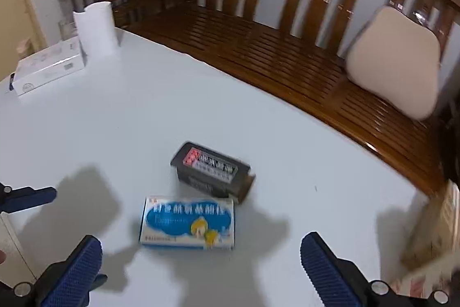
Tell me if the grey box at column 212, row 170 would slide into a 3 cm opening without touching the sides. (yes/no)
No.
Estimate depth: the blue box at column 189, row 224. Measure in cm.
It's roughly 28.5 cm from the lens.
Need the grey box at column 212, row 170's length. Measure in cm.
Somewhere around 10.9 cm.
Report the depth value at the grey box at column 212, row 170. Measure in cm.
32.2 cm.
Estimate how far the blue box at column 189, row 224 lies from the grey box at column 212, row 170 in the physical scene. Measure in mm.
About 76 mm apart.
